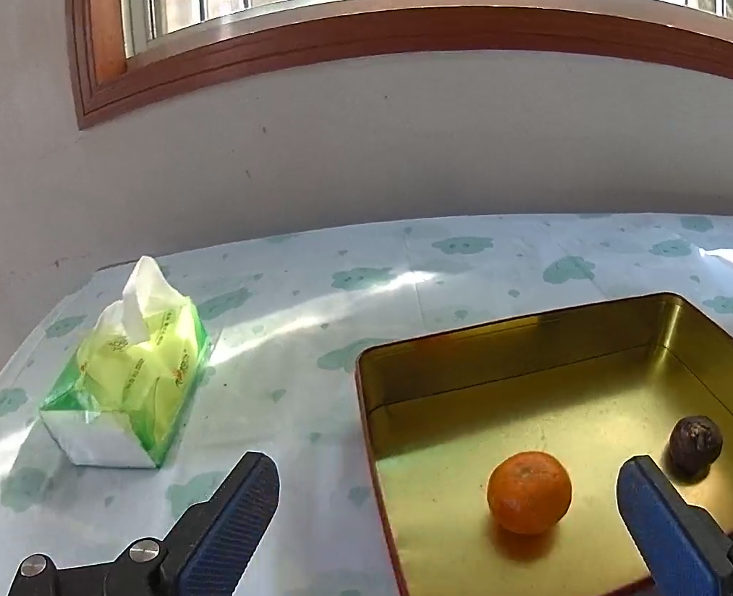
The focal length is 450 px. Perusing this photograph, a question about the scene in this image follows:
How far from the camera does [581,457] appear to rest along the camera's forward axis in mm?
222

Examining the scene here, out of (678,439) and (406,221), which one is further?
(406,221)

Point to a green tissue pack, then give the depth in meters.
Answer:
(132, 391), 0.257 meters

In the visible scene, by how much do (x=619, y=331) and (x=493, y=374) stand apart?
0.10 m

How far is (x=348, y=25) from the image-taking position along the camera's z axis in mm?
546

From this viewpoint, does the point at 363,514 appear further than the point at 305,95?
No

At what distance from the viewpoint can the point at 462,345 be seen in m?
0.27

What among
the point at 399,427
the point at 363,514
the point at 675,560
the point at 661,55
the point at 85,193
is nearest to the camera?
the point at 675,560

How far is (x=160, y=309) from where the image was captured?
326 mm

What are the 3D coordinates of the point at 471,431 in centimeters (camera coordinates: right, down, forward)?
(6.2, 8.1, 25.4)

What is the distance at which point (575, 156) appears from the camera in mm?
599

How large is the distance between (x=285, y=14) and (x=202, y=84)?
0.576ft

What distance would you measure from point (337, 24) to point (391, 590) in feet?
2.11

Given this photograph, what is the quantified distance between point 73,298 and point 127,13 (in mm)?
549

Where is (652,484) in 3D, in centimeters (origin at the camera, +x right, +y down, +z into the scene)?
(6.3, 4.2, 7.8)

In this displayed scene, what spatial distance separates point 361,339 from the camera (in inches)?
14.00

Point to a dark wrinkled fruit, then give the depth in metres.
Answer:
[695, 444], 0.188 metres

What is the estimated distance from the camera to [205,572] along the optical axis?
71 mm

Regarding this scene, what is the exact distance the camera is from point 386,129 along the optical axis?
0.62 meters
